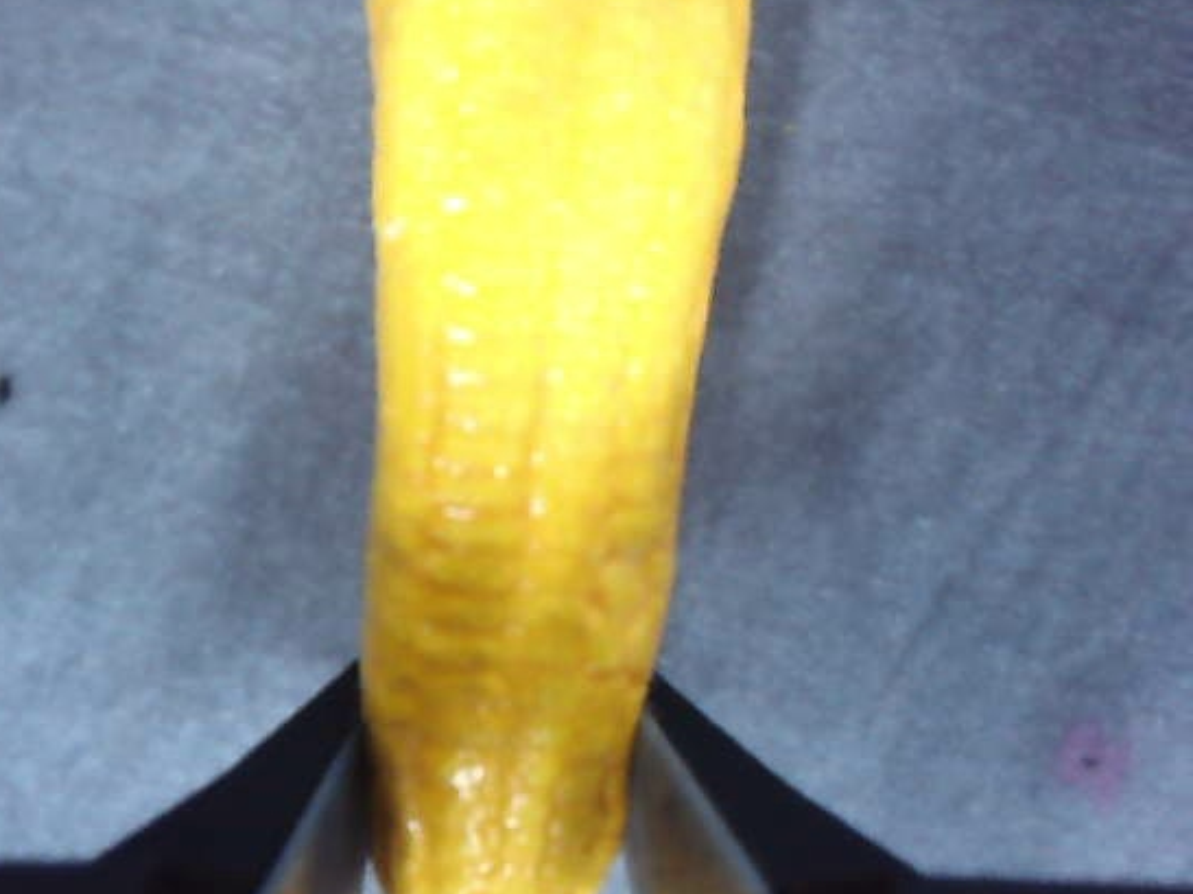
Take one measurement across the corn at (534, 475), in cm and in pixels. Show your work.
Physical span: about 3.3 cm
Endpoints: (374, 474), (682, 477)
Apparent span = sqrt((682 - 374)^2 + (477 - 474)^2) = 308 px
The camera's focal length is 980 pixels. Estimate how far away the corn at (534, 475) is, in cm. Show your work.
Distance from the camera = focal length * physical span / apparent span = 980 * 3.3 / 308 = 10.5 cm
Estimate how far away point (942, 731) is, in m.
0.140
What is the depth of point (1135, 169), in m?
0.132
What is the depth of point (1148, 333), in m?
0.134
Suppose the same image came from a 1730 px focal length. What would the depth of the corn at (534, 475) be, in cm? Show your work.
Distance from the camera = focal length * physical span / apparent span = 1730 * 3.3 / 308 = 18.5 cm
